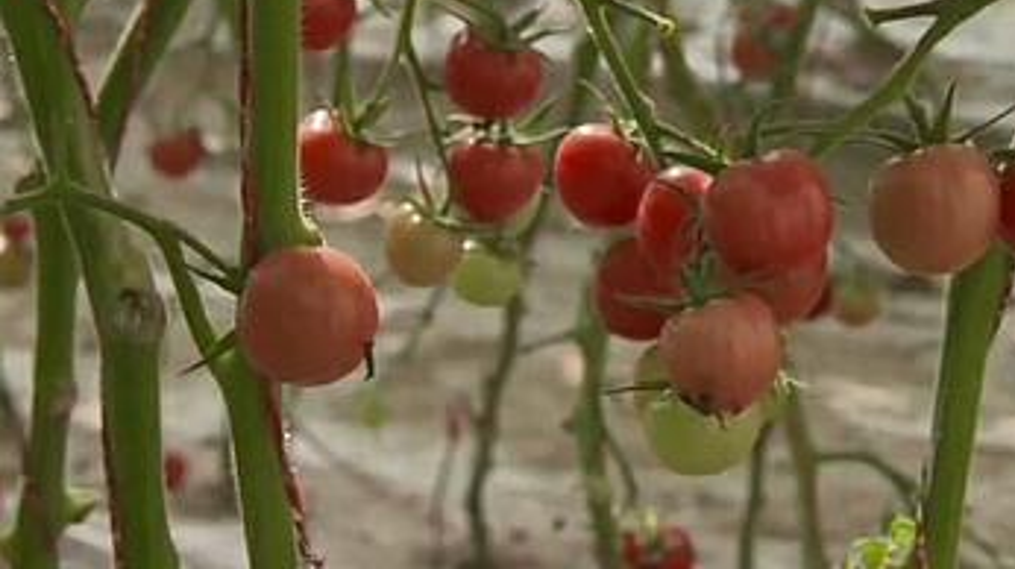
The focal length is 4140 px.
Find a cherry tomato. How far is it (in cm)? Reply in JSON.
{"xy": [306, 315], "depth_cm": 85.5}
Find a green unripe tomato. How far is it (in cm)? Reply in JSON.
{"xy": [696, 435], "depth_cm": 92.5}
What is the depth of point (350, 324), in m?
0.863
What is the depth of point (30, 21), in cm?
93.8
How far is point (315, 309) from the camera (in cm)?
85.6
